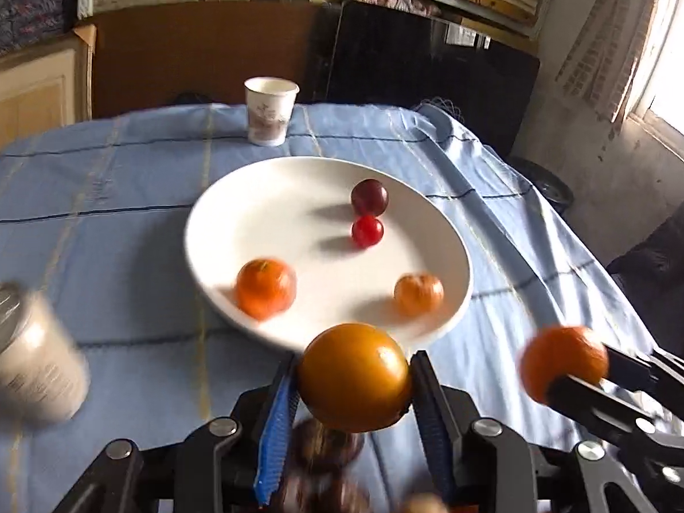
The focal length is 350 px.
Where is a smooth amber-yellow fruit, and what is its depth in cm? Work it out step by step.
Pixel: (354, 375)
Endpoints: (298, 388), (409, 368)
Apparent size = sqrt((409 - 298)^2 + (388 - 368)^2) = 113 px
Physical size ≈ 3.6 cm
Distance from the camera = focal length * physical size / apparent size = 350 * 3.6 / 113 = 11.2 cm
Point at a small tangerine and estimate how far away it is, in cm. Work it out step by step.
Pixel: (266, 287)
Endpoints: (234, 290), (296, 290)
Apparent size = 296 - 234 = 62 px
Physical size ≈ 4.5 cm
Distance from the camera = focal length * physical size / apparent size = 350 * 4.5 / 62 = 25.4 cm
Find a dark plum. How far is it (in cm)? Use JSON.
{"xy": [369, 197], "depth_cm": 35.7}
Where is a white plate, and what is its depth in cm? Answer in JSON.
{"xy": [245, 201], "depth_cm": 33.6}
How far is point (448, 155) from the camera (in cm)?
53.9
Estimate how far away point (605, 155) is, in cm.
118.2
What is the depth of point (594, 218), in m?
1.296
